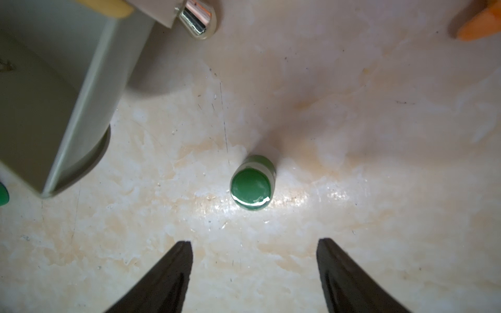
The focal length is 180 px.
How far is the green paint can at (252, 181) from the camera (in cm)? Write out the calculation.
Actual size ≈ 3.1 cm
Edges: (232, 176), (274, 187)
Size in the image = sqrt((274 - 232)^2 + (187 - 176)^2) = 43 px
Depth = focal length * actual size / size in the image = 180 * 3.1 / 43 = 13.0 cm
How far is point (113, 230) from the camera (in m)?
0.214
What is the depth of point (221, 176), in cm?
16.9
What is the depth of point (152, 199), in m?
0.192
